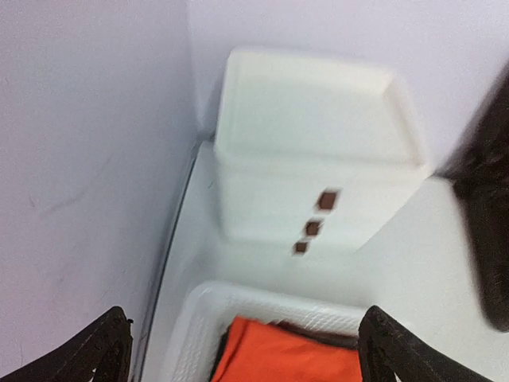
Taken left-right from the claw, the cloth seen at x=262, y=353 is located two centimetres right.
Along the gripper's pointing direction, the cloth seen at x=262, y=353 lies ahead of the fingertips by fourteen centimetres.
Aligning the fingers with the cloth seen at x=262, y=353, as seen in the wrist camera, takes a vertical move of twenty-seven centimetres down.
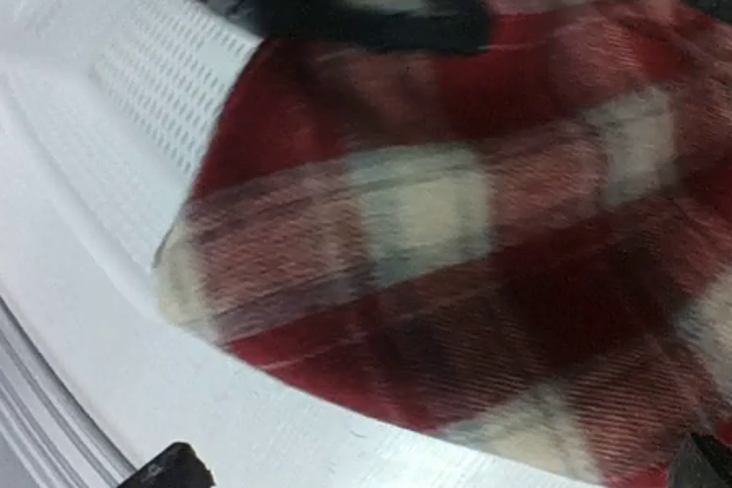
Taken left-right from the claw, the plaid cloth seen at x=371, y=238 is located two centimetres left.
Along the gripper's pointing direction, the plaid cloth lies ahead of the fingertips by seven centimetres.
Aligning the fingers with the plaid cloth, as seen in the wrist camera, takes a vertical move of one centimetre up.
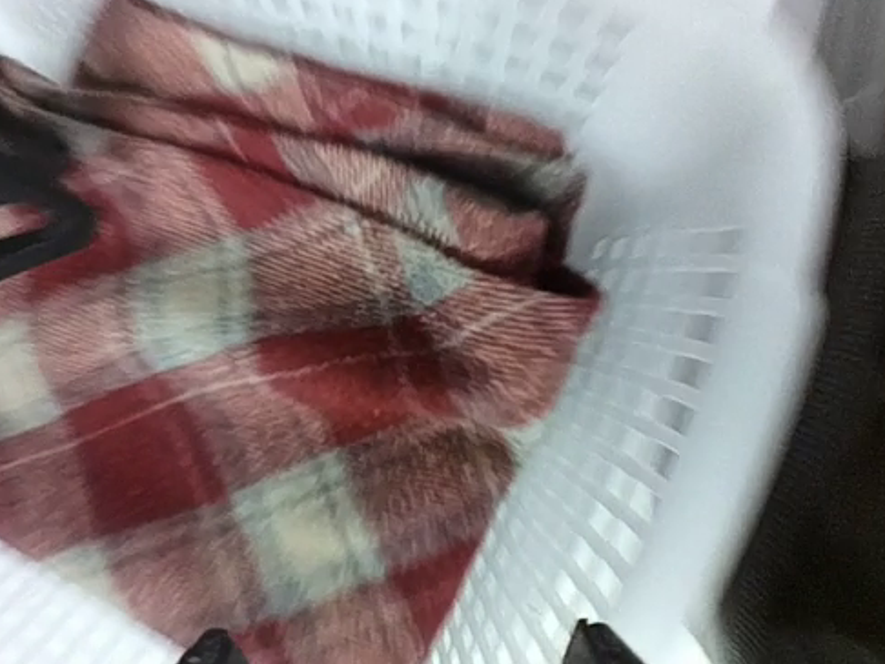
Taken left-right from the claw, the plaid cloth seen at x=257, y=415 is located five centimetres left.
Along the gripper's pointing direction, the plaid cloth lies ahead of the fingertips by ten centimetres.
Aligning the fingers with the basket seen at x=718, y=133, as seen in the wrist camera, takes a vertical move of eight centimetres up.
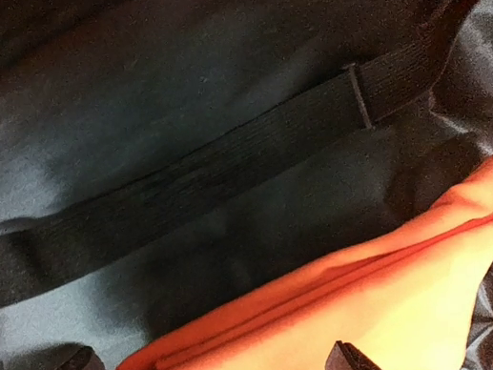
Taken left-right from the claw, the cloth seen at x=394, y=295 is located seven centimetres right.
